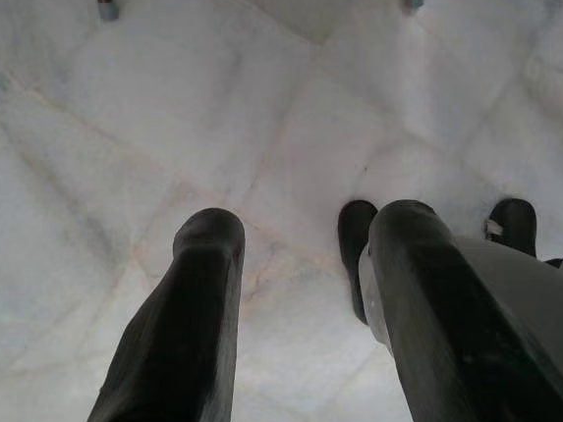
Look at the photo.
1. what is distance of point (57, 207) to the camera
61.2 centimetres
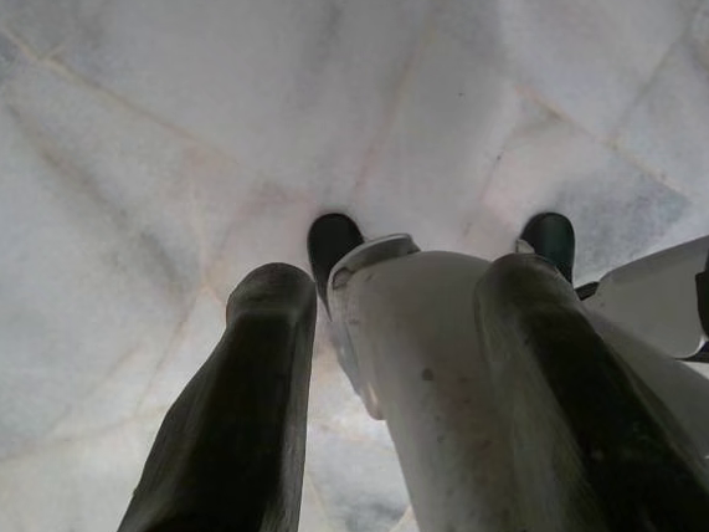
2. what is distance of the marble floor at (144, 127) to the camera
57.2 centimetres
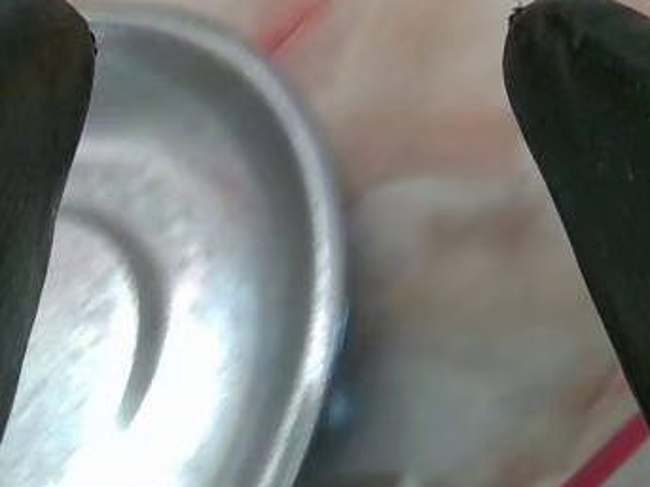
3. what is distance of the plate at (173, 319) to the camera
15.9 centimetres
